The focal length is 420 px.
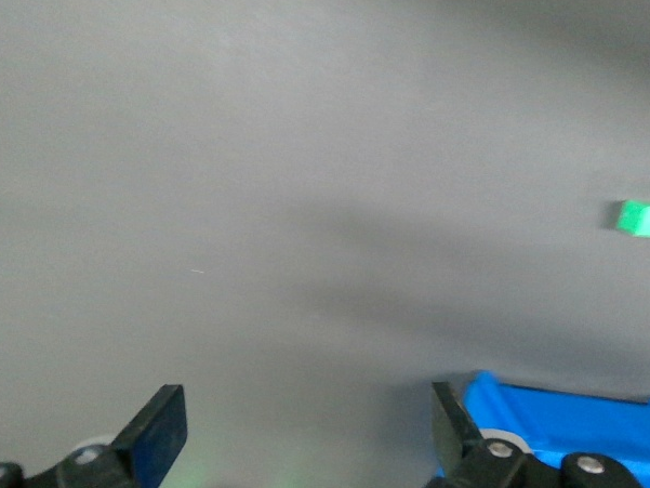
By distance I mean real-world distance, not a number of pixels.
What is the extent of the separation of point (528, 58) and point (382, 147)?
185 millimetres

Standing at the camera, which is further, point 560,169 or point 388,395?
point 388,395

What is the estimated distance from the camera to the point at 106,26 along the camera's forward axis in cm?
44.4

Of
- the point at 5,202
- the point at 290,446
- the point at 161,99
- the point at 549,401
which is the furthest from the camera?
the point at 290,446

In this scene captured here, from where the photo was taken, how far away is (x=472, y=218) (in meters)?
0.509

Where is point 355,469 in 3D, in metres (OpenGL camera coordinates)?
(0.046, -0.340, -0.622)

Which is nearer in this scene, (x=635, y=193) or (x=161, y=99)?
(x=161, y=99)

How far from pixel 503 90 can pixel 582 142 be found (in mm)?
117

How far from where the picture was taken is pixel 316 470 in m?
0.621

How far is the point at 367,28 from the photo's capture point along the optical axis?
0.446m

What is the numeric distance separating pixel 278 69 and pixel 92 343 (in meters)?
0.421

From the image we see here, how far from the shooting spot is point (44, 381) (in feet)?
1.869

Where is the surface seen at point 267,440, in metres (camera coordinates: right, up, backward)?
(-0.083, -0.286, -0.603)

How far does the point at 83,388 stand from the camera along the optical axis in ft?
1.884

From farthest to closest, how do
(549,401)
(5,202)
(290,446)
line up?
(290,446), (549,401), (5,202)

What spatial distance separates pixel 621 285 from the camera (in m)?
0.539

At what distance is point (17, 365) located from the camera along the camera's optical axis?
561 millimetres

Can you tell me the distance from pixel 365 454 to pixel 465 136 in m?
0.469

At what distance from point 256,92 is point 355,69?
111 mm

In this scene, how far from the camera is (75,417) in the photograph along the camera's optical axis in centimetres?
58.8

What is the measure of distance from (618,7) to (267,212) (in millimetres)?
442

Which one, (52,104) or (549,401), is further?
(549,401)

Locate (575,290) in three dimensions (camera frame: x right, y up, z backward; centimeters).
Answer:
(33.1, -6.1, -54.0)
